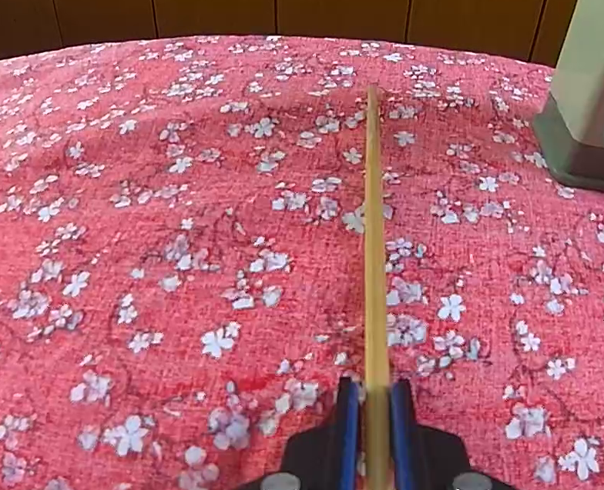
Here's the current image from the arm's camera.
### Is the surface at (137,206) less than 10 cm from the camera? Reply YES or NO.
NO

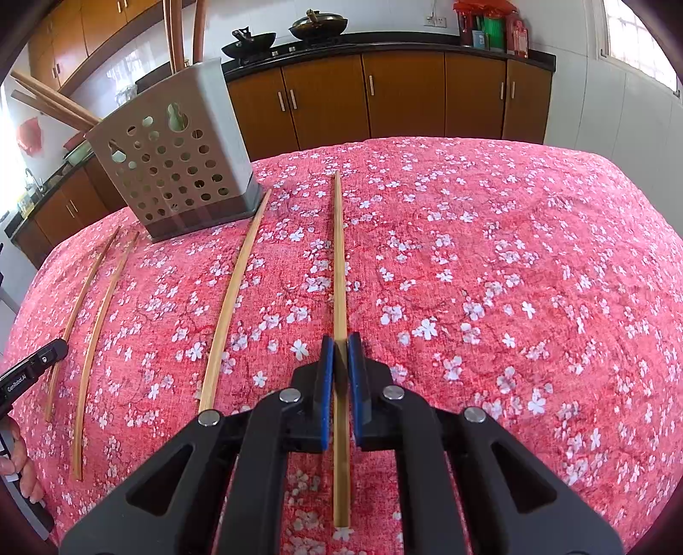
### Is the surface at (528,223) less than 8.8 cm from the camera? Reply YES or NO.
NO

